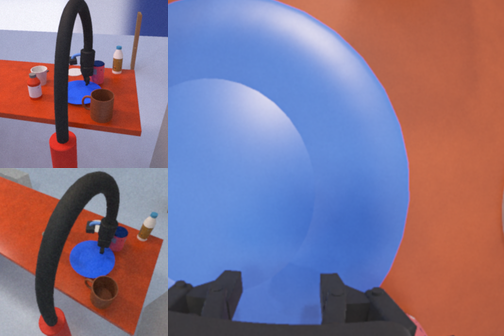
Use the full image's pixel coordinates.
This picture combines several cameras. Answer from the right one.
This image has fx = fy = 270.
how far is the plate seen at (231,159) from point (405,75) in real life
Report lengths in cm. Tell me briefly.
About 10.4 cm, straight-line.

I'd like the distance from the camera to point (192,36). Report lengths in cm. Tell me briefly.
Depth: 11.3 cm.

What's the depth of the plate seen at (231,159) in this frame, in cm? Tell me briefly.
The plate seen at (231,159) sits about 12.8 cm away.

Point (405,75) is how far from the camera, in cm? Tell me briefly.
The camera is 14.0 cm from point (405,75).

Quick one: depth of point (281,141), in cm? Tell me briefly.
Roughly 13.0 cm from the viewpoint.

